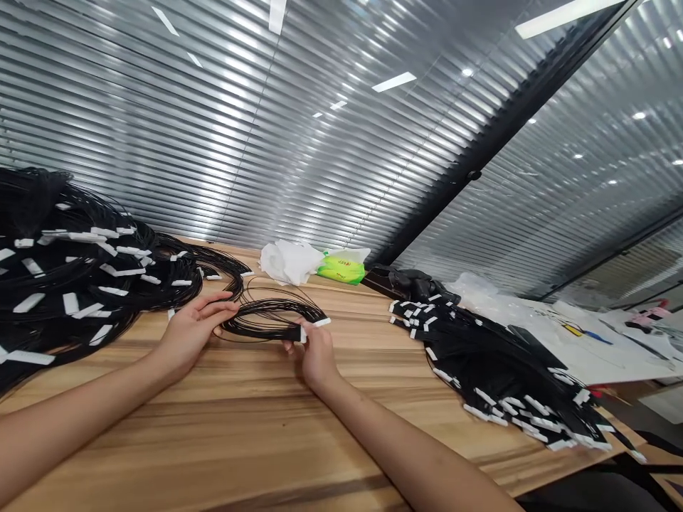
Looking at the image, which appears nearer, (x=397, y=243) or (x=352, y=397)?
(x=352, y=397)

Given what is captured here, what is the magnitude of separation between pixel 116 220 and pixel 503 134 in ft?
2.686

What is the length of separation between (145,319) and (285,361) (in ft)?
0.714

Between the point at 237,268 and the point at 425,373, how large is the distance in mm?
457

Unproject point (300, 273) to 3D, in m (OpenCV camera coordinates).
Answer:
(-0.096, 0.053, 0.510)

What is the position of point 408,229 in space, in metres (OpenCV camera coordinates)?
(0.205, -0.110, 0.746)

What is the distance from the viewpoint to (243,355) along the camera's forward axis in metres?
0.303

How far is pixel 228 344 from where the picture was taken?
0.305m

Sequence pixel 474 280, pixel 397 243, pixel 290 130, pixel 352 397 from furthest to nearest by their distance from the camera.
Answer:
pixel 290 130, pixel 474 280, pixel 397 243, pixel 352 397

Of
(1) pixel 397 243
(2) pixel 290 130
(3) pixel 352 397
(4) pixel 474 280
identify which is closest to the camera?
(3) pixel 352 397

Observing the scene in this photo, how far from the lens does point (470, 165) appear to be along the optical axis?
2.073ft

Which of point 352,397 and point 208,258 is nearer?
point 352,397

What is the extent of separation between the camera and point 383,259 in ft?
2.695

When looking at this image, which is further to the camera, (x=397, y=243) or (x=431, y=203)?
(x=397, y=243)

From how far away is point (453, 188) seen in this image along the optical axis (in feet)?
2.172

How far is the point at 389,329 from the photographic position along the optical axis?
1.730 ft

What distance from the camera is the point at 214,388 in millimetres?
246

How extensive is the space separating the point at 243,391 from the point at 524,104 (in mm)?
893

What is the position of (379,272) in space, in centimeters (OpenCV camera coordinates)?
(10.9, 6.6, 68.8)

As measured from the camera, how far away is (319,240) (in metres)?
6.136

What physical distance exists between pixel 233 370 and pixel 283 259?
0.986 feet

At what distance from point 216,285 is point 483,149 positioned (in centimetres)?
75.9

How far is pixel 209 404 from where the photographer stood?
0.231 meters
